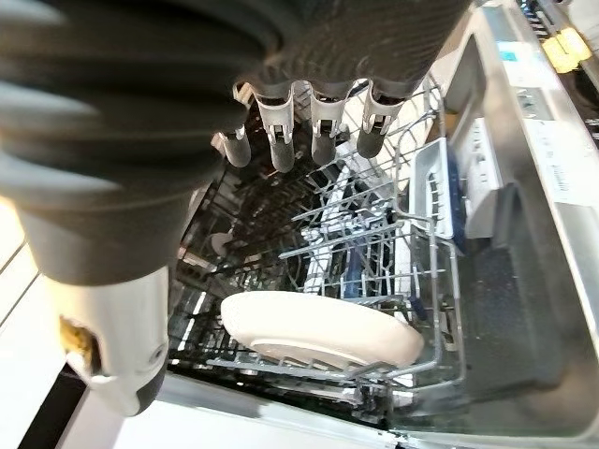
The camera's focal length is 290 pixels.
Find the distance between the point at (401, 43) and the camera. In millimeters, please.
Approximately 71 millimeters.

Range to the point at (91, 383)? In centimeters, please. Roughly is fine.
Approximately 7 centimeters.

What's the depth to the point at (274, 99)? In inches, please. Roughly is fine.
Approximately 5 inches.

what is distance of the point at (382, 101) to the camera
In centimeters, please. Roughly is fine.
Approximately 12 centimeters.

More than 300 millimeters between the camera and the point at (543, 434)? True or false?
False.

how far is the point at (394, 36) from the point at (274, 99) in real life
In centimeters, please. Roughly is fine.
Approximately 6 centimeters.

